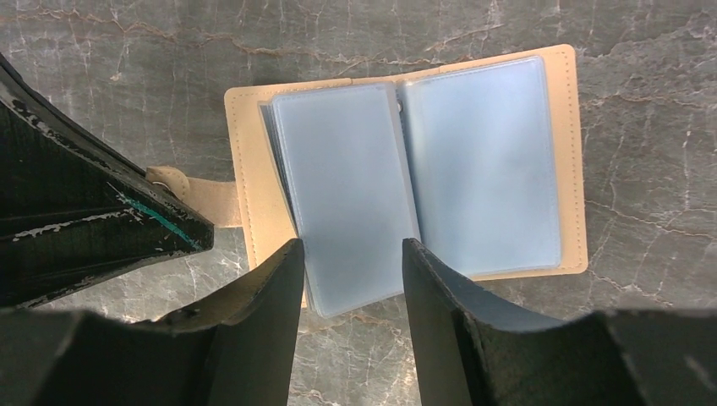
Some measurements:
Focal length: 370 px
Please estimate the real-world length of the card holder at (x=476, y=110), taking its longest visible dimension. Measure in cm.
9.3cm
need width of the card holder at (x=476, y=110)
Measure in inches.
2.5in
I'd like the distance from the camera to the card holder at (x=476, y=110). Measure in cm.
16.4cm
